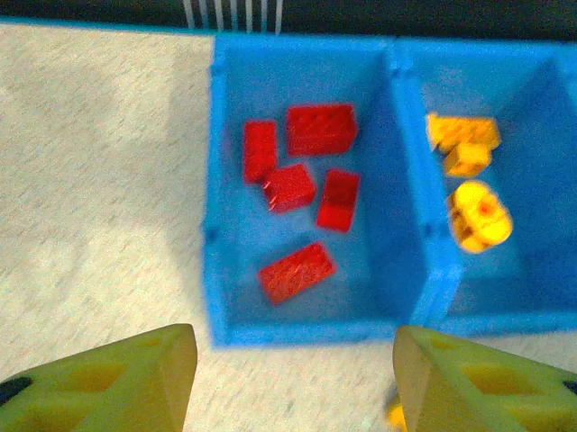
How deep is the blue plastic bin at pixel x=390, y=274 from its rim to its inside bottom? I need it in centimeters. 10.9cm
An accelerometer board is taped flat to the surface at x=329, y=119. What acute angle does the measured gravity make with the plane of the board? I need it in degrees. 82°
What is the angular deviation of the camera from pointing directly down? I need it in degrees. 22°
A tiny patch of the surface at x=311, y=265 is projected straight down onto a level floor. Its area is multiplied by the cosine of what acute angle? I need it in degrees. 2°
